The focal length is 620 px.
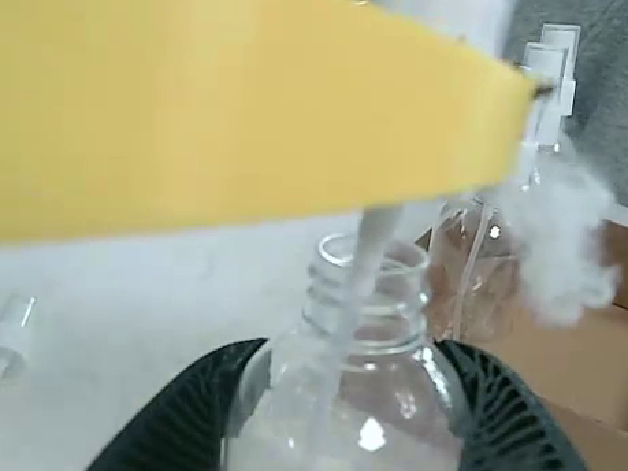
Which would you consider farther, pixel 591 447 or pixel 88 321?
pixel 88 321

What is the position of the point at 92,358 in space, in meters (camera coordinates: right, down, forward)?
(-0.102, 0.057, 0.291)

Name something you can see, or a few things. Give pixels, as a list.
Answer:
- slick-looking bottle (349, 448)

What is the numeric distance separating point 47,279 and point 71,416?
9.7 cm

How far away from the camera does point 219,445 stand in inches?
3.89

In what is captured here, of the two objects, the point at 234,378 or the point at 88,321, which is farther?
the point at 88,321

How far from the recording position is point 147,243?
36.7 cm

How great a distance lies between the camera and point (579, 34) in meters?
0.428

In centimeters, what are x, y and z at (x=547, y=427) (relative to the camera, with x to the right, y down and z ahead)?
(3.8, 3.1, 9.6)

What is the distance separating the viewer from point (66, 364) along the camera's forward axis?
0.287 m

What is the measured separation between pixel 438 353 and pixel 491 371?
11 mm

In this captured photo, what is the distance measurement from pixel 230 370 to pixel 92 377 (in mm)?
187

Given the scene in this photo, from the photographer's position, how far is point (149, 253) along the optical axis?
0.358 meters

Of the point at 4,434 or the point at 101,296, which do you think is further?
the point at 101,296

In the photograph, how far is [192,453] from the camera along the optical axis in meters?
0.095

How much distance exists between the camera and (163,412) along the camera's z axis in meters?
0.104

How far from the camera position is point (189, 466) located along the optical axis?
9.2 cm

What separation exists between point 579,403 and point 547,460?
207mm
